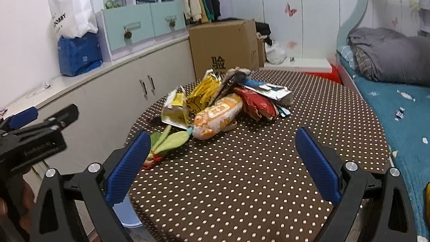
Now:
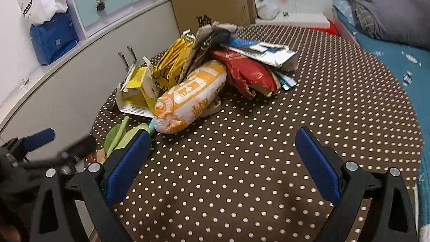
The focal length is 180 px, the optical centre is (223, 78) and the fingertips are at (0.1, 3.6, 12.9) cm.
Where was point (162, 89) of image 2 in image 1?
[192, 111]
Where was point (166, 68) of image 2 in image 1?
[199, 96]
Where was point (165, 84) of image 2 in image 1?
[194, 108]
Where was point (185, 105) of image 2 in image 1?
[215, 120]
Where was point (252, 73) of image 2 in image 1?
[260, 103]
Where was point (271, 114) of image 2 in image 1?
[271, 132]
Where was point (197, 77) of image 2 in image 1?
[223, 103]
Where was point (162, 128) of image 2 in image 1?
[199, 132]
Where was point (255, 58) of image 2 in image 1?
[263, 94]
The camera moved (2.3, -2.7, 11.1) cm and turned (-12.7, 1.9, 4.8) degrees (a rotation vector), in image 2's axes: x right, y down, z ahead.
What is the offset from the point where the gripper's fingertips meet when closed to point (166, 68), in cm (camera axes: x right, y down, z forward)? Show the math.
Match in image 1: (199, 96)
Lens distortion: too large to triangulate
Depth by eye ≈ 27.0 cm
Right of the camera ≈ -8.8 cm
Down from the camera ≈ -1.6 cm
From the fingertips = (right, down, depth) − fingertips = (-8.8, -1.6, 27.0) − (0.1, 3.6, 12.9) = (-8.9, -5.2, 14.1) cm
Would the fingertips close on that exact spot? no
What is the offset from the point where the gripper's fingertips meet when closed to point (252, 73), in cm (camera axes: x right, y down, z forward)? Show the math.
Match in image 1: (260, 103)
Lens distortion: small
Corrected for the turn = (260, 103) rotated by (12.7, -1.9, -4.8) degrees = (254, 60)
Shift in y = 60 − 73 = -13 px
Pixels from centre = 60 − 78 = -18 px
Depth = (focal length × move down − pixels from centre × move ahead) ÷ shift = (180 × (-2.7) − (-18) × 11.1) ÷ (-13) = (-486 − (-199.8)) ÷ (-13) = -286.2 ÷ (-13) = 22.0 cm
Right of the camera = (x − centre x) × depth ÷ focal length = (252 − 223) × 22.0 ÷ 180 = 3.5 cm
Down from the camera = (y − centre y) × depth ÷ focal length = (73 − 78) × 22.0 ÷ 180 = -0.6 cm
From the fingertips = (right, down, depth) − fingertips = (3.5, -0.6, 22.0) − (0.1, 3.6, 12.9) = (3.4, -4.2, 9.1) cm
Would the fingertips close on that exact spot? no
